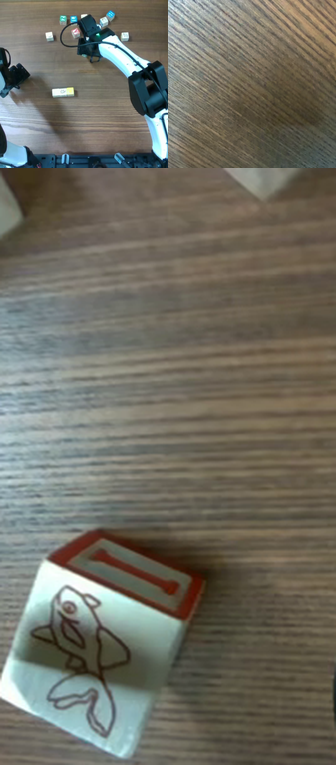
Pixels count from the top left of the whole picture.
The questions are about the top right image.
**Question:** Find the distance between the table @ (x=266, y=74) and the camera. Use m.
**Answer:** roughly 0.113 meters

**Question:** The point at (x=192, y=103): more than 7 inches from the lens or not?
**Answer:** no

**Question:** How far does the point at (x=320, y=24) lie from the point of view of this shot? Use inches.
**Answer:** roughly 4.4 inches

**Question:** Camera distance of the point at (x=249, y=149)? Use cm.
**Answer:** roughly 11.8 centimeters

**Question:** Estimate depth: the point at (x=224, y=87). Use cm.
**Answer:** roughly 11.3 centimeters

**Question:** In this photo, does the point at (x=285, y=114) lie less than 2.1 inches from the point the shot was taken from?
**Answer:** no

